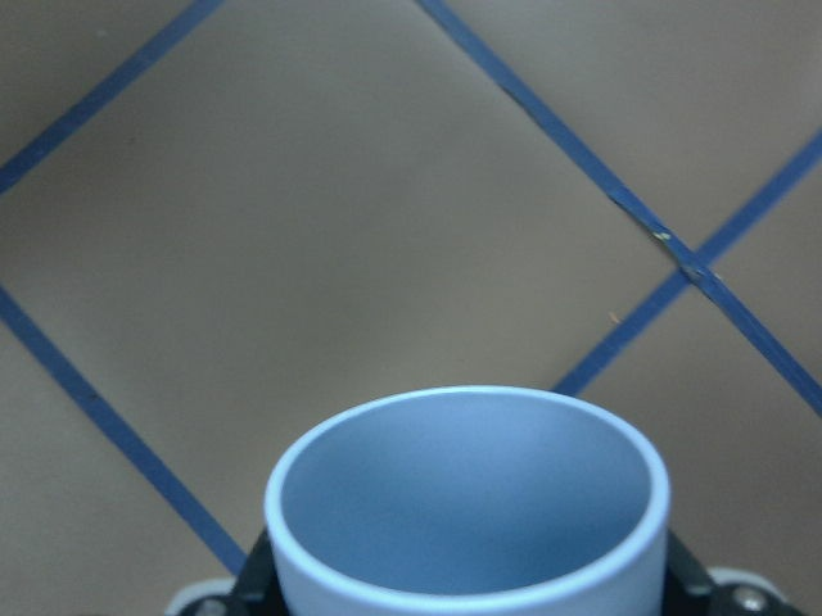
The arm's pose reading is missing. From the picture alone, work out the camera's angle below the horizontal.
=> 84°
